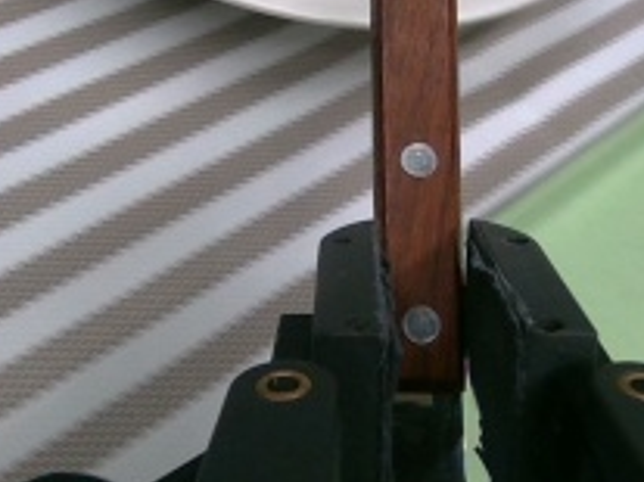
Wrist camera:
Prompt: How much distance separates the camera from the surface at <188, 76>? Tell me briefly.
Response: Close to 217 millimeters.

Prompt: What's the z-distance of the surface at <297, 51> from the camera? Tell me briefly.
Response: Depth: 227 millimeters.

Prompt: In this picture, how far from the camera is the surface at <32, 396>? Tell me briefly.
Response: 165 millimeters from the camera.

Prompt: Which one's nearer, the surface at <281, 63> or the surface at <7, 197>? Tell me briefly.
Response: Going with the surface at <7, 197>.

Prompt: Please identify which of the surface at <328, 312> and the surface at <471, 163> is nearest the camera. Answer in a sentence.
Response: The closer one is the surface at <328, 312>.

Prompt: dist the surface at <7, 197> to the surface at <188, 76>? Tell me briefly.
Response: Roughly 65 millimeters.

